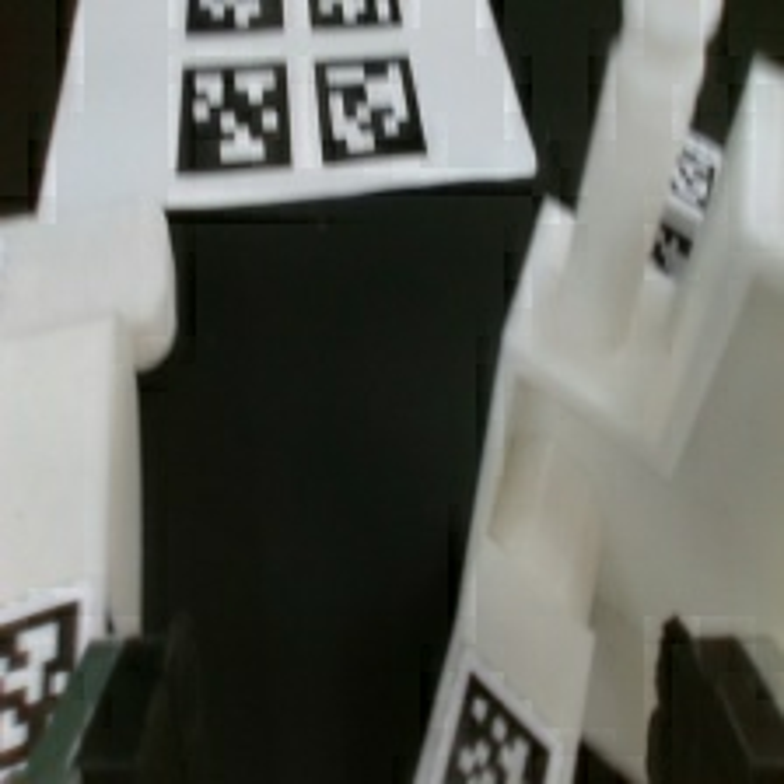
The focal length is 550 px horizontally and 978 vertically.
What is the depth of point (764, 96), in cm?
9.4
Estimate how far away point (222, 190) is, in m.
0.229
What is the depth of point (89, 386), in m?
0.150
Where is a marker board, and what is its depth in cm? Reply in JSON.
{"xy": [299, 99], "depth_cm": 25.7}
